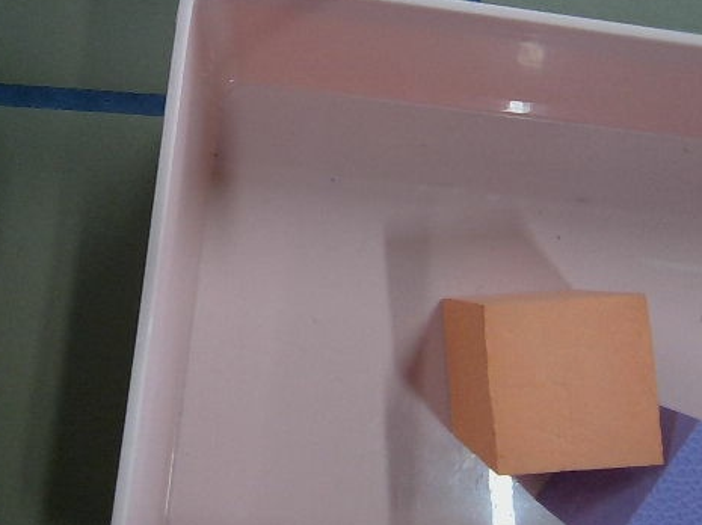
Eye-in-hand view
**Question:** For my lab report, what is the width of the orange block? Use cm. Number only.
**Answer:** 8.0

